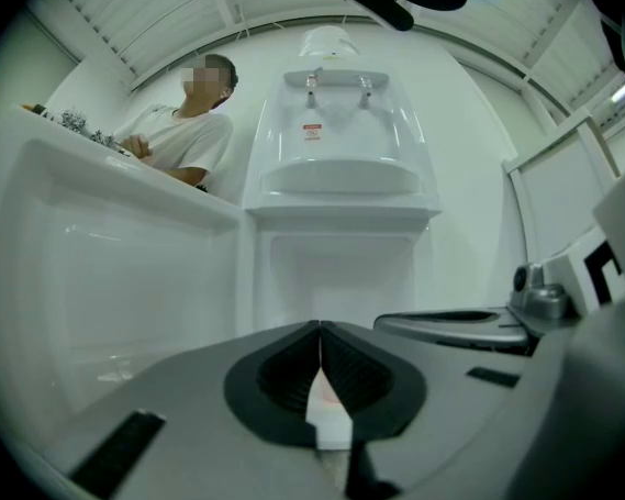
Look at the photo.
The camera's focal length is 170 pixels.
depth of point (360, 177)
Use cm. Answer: 18.8 centimeters
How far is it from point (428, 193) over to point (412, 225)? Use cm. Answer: 5.6 centimeters
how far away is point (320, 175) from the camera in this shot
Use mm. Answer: 192 millimeters
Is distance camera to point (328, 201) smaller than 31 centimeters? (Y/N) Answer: Y
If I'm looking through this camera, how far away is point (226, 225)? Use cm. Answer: 20.7 centimeters
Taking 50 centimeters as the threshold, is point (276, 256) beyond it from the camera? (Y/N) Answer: N
